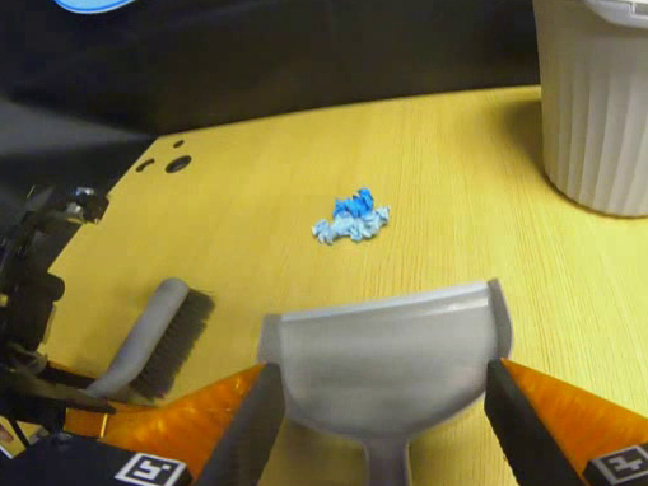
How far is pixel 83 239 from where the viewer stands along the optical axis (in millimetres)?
567

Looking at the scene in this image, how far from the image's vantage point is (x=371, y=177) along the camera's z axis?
0.476 m

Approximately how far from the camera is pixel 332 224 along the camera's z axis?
0.431 meters

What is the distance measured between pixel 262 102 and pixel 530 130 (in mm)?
432

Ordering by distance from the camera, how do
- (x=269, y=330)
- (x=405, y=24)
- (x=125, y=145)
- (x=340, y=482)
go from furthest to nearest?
(x=125, y=145)
(x=405, y=24)
(x=269, y=330)
(x=340, y=482)

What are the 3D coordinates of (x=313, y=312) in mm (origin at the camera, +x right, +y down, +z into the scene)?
(-10, 69, 350)

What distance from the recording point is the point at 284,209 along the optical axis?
0.478 meters

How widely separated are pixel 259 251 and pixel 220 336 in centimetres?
11.7

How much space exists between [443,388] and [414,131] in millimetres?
393

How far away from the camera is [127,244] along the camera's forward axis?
518 mm

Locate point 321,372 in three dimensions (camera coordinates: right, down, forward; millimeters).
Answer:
(-4, 115, 304)

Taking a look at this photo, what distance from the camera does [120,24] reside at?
51.1 cm

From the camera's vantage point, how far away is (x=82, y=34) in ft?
1.707

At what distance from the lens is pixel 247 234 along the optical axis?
0.462m

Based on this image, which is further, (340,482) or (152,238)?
(152,238)

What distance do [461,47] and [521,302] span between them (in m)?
0.441

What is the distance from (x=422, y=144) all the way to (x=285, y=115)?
0.276 metres

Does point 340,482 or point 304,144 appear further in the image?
point 304,144

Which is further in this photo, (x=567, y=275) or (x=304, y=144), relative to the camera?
(x=304, y=144)

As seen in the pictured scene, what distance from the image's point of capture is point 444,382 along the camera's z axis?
0.267 m

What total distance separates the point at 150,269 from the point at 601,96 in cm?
51.1

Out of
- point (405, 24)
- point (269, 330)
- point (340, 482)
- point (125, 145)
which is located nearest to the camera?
point (340, 482)

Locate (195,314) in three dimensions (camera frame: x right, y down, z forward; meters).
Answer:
(-0.130, 0.084, 0.393)
